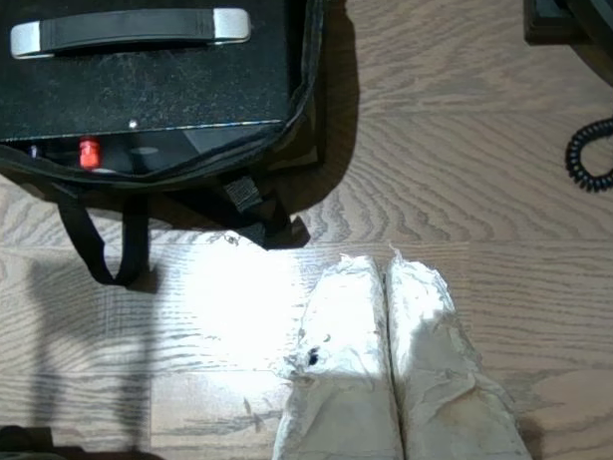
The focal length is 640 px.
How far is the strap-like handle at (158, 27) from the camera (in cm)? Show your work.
Physical size ≈ 19.9 cm
Edge pixels: (10, 39), (249, 20)
Size in the image = sqrt((249 - 10)^2 + (39 - 20)^2) = 240 px
Depth = focal length * physical size / size in the image = 640 * 19.9 / 240 = 53.1 cm
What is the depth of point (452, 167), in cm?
67.2
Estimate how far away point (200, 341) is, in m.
0.67
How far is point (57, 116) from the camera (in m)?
0.53
